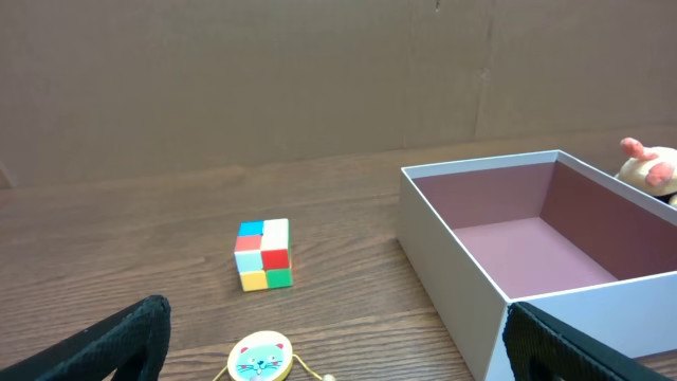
From the image, the width of the cube at (261, 243) is estimated at 50 millimeters.
